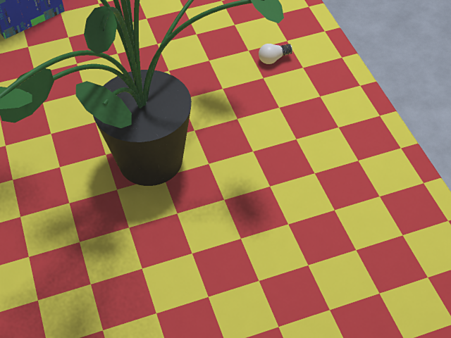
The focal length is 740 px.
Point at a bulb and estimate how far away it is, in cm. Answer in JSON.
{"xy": [273, 52], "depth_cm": 79.9}
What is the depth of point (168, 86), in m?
0.682
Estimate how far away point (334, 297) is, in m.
0.634
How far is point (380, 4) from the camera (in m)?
1.811
